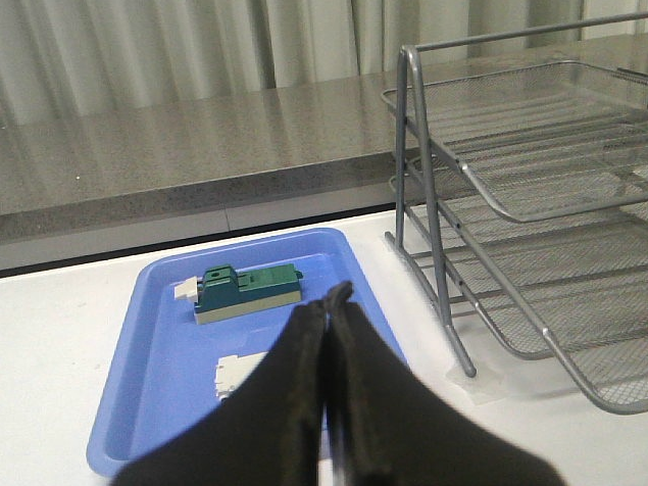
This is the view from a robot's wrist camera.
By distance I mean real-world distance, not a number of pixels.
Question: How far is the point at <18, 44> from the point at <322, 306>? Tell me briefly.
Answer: Straight line: 1.276 metres.

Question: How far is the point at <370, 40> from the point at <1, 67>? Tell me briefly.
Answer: Straight line: 0.835 metres.

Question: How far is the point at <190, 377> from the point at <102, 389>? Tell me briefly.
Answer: Straight line: 0.087 metres.

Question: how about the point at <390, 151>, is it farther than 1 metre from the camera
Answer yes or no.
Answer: No.

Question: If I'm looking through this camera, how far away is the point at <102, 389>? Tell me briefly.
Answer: I'd estimate 0.495 metres.

